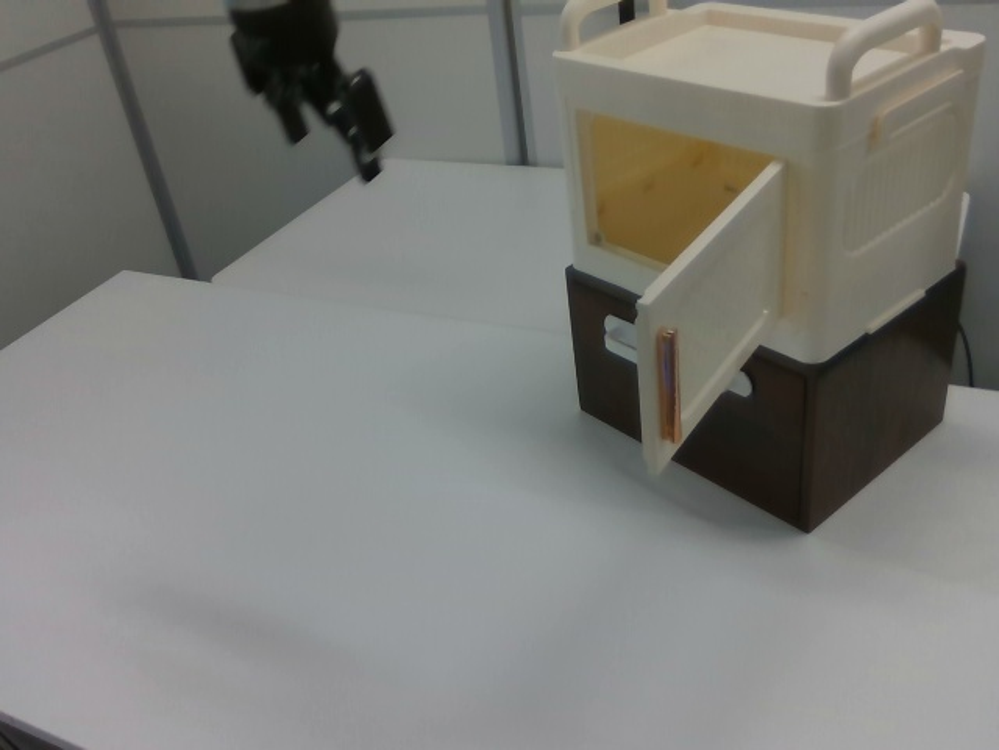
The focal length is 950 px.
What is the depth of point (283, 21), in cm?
67.6
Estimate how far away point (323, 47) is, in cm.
70.8
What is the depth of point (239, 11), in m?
0.685
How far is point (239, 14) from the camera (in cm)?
68.3
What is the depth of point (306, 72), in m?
0.727
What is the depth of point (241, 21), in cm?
68.1
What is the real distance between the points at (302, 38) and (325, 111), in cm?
6.6
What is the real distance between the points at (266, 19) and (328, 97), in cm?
8.0
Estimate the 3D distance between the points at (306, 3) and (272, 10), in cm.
2.5
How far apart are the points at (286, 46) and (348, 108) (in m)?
0.062
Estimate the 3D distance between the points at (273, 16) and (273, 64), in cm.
3.9
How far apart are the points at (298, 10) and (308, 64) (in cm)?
4.3
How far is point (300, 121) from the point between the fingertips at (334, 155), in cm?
4.7
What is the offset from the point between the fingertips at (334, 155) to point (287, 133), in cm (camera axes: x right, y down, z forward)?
-4.2, -2.0, 0.5
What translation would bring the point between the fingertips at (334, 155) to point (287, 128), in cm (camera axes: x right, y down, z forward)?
-4.1, -2.4, 0.3
